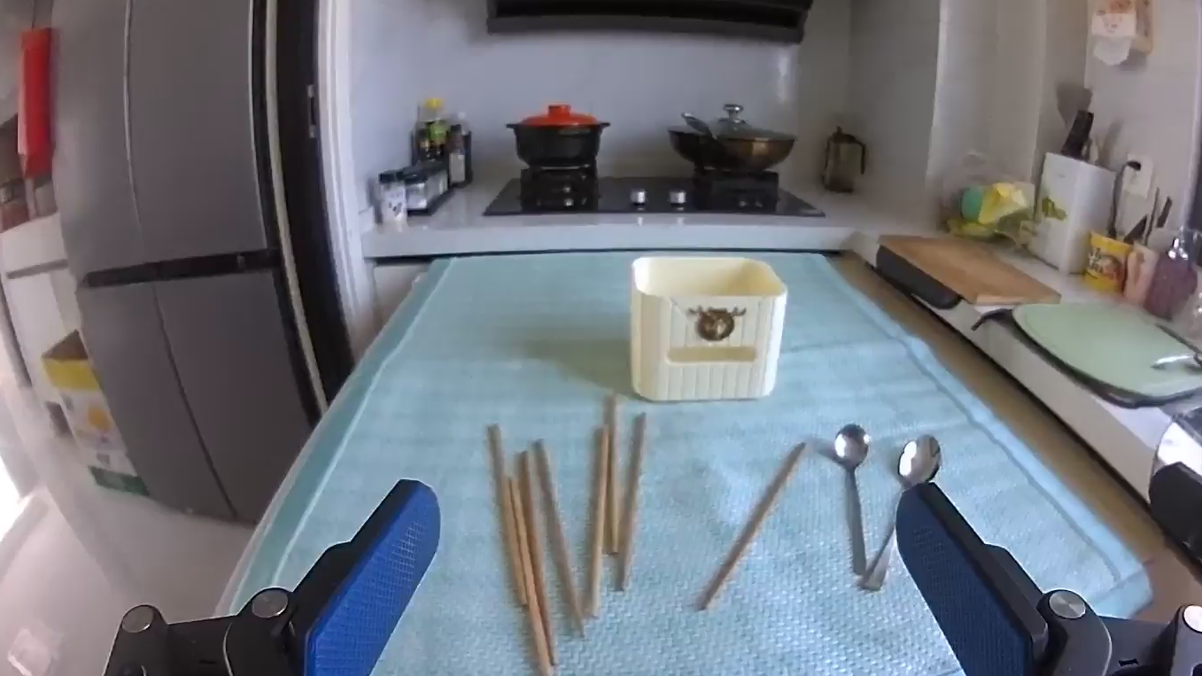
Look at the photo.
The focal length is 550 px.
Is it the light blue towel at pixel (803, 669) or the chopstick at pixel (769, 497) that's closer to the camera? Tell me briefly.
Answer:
The light blue towel is nearer the lens.
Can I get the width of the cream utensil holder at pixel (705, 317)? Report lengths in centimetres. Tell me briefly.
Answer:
Maybe 16.1 cm.
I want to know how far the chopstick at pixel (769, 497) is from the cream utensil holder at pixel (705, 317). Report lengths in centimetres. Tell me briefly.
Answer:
Close to 19.4 cm.
